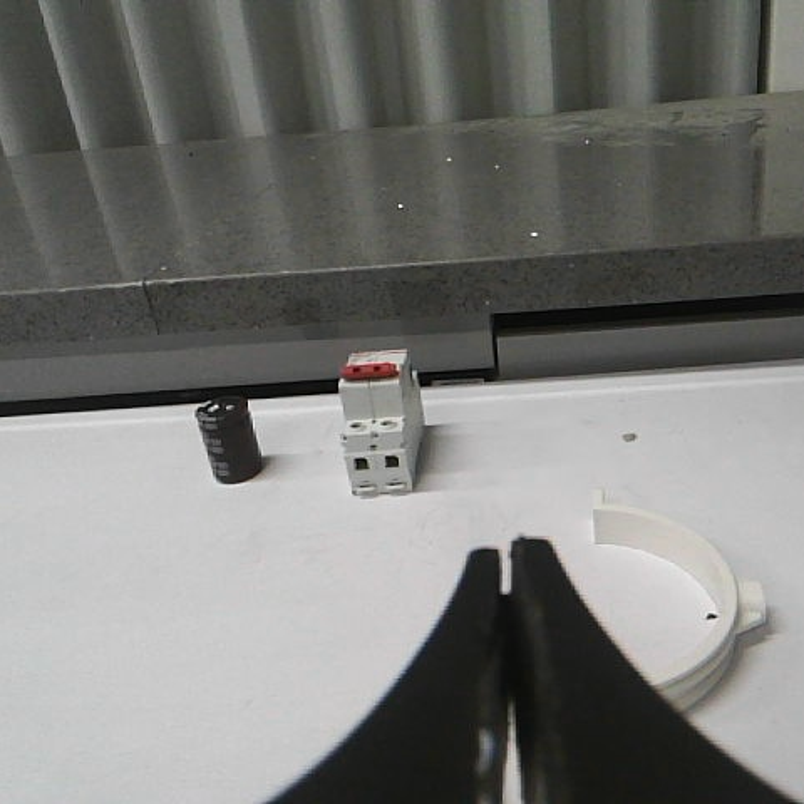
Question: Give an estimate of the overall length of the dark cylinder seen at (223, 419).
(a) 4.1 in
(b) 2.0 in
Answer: (b)

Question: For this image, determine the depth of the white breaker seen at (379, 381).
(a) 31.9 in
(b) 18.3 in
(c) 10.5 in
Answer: (b)

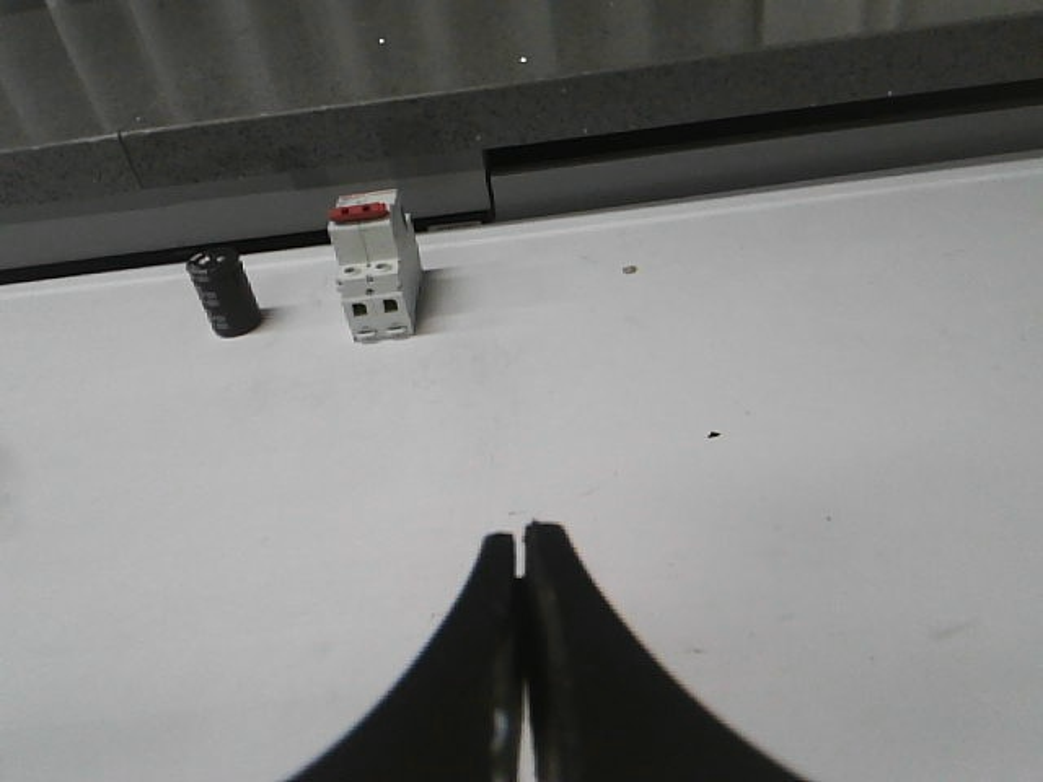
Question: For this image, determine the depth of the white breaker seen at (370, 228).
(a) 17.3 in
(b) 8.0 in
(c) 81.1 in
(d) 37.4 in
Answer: (a)

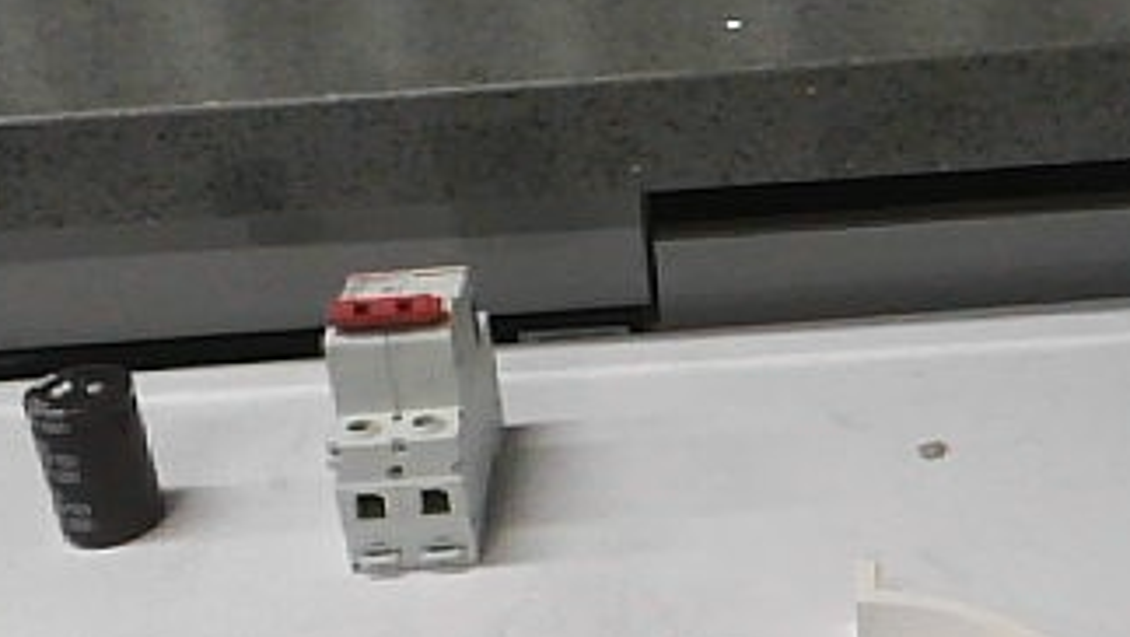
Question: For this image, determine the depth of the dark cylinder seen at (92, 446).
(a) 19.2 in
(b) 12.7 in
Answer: (a)

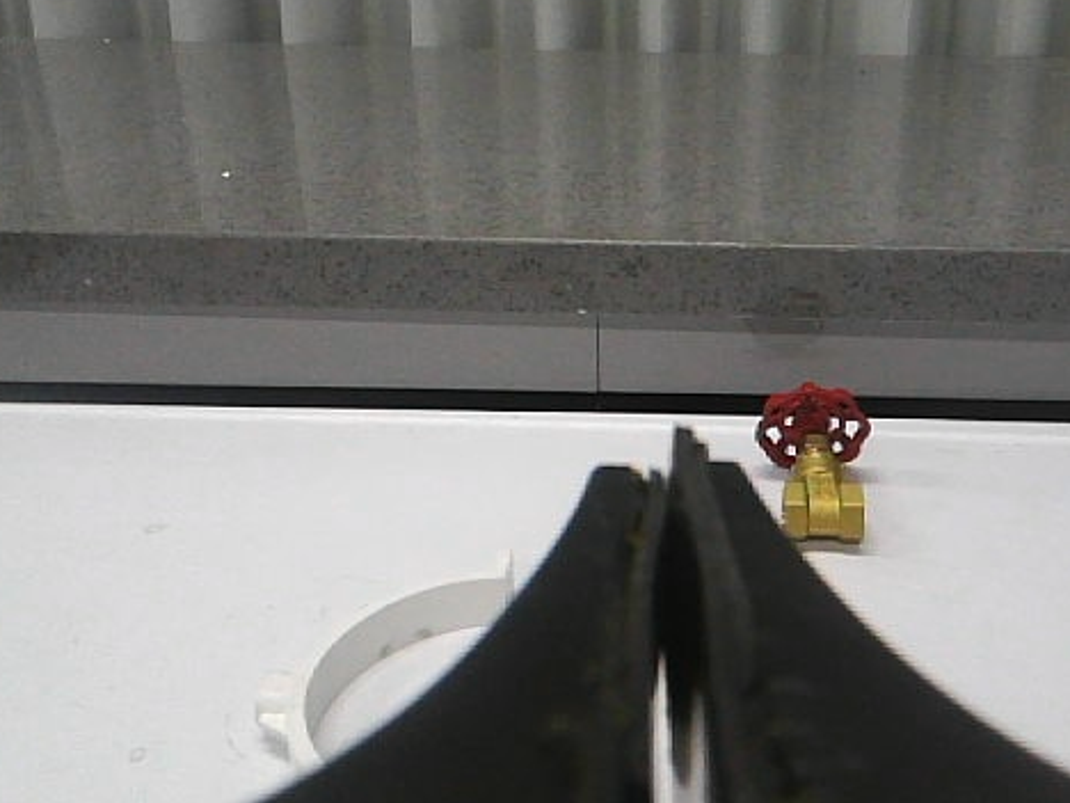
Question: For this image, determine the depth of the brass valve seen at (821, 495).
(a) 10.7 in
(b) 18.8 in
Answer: (b)

